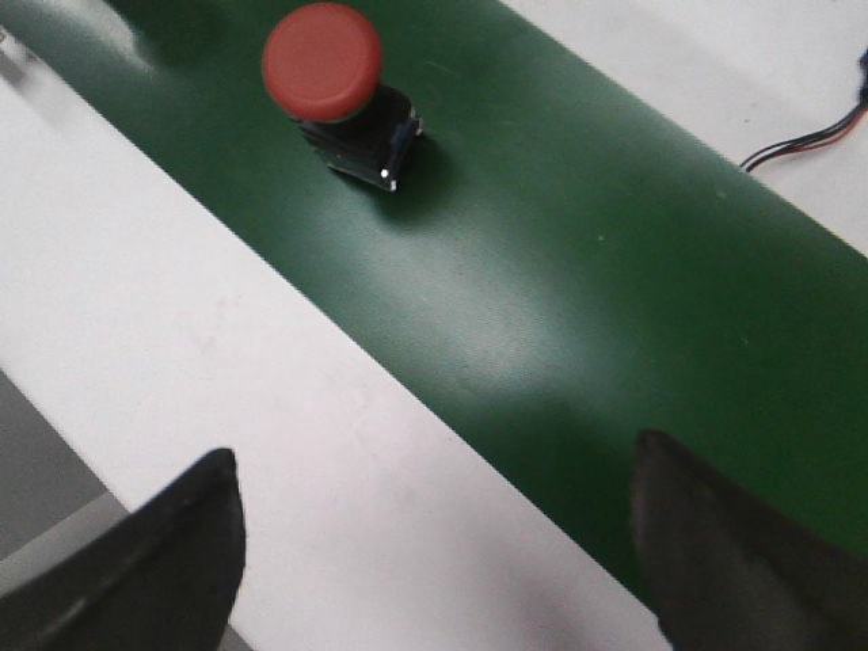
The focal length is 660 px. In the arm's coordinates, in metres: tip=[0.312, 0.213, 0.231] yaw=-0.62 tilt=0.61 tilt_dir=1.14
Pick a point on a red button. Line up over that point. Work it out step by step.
Red button: pixel (320, 57)
Spot straight below the gripper: (495, 478)
Offset right in the image ≈ -0.037 m
Offset up in the image ≈ 0.120 m
Image right, in the arm's axes = (cos(yaw), sin(yaw)) = (cos(-0.62), sin(-0.62)) = (0.814, -0.581)
Image up, in the arm's axes = (-sin(yaw), cos(yaw)) = (0.581, 0.814)
Move = offset right * image right + offset up * image up = -0.037 * (0.814, -0.581) + 0.120 * (0.581, 0.814) = (0.040, 0.119) m
Goal = tip + move = (0.312, 0.213) + (0.040, 0.119) = (0.352, 0.332) m
Length of the move = sqrt(0.040^2 + 0.119^2) = 0.126 m
Lined up before the move (within 0.02 m)? 0.126 >= 0.02, so no
